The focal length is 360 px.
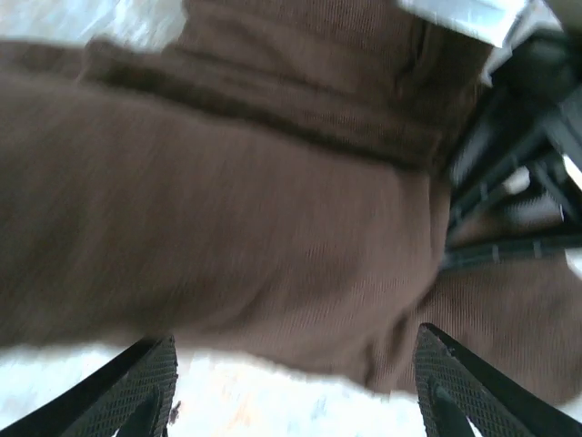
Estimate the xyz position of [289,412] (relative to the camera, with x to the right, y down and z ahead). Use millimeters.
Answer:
(0, 128, 237)

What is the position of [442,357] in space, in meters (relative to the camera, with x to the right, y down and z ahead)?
(0.033, 0.029, 0.077)

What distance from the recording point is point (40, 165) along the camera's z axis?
0.376ft

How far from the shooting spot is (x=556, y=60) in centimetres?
12.2

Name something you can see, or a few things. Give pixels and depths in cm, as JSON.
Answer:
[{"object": "brown cloth", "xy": [227, 201], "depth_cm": 12.5}]

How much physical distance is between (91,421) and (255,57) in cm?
15.7

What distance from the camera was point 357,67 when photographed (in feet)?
0.578

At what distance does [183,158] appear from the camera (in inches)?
5.01

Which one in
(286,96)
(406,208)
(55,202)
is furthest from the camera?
(286,96)

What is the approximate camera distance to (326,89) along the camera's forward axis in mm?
177

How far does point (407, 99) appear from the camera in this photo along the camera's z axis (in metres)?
0.188

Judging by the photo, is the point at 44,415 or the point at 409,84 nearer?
the point at 44,415

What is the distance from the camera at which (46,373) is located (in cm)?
19.6

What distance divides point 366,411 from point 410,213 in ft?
0.577

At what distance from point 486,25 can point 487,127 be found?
4.5 centimetres

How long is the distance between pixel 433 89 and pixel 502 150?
7.2 centimetres

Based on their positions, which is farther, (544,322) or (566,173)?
(544,322)

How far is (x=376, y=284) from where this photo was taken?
0.131 meters
